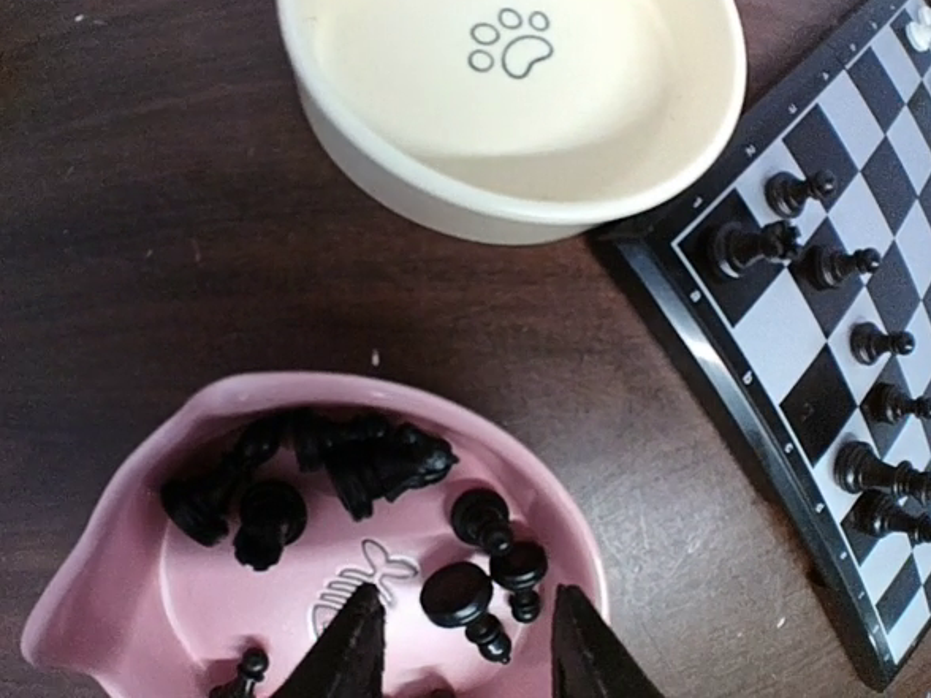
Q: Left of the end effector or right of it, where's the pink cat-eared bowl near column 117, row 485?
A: left
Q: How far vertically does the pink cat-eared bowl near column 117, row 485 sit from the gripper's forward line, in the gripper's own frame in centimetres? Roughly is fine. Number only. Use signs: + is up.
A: +2
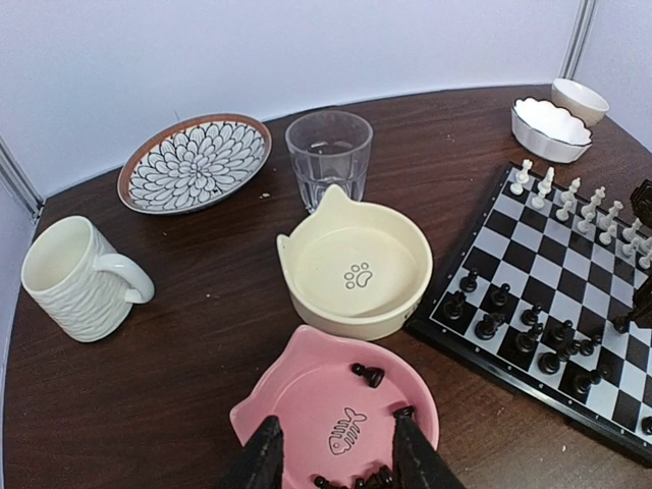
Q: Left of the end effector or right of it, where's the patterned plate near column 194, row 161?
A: left
